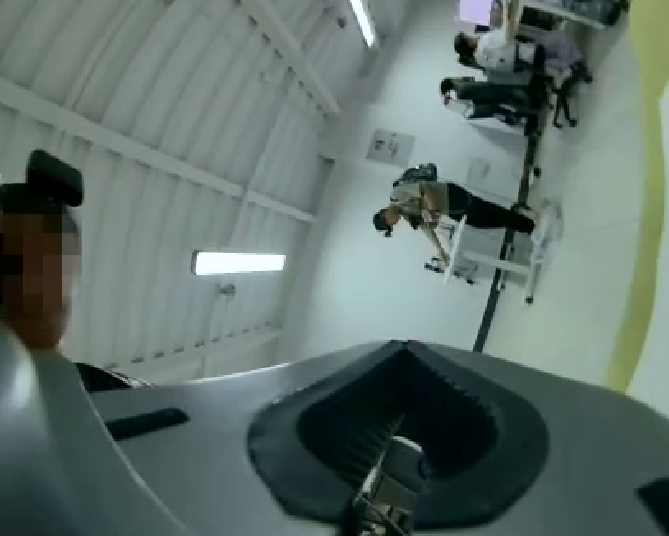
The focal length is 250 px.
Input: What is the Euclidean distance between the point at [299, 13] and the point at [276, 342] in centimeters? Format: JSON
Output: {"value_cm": 448}
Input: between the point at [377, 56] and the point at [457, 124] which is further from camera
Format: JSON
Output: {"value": "point at [377, 56]"}
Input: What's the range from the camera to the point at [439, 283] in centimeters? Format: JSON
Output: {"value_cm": 298}
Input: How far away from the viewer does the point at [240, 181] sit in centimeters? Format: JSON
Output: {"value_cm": 255}
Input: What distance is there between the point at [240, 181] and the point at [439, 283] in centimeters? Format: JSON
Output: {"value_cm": 261}
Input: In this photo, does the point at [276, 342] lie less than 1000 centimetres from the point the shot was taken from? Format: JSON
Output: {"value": true}
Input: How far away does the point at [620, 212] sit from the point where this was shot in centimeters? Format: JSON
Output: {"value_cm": 71}
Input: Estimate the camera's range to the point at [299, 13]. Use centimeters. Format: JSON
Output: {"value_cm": 197}
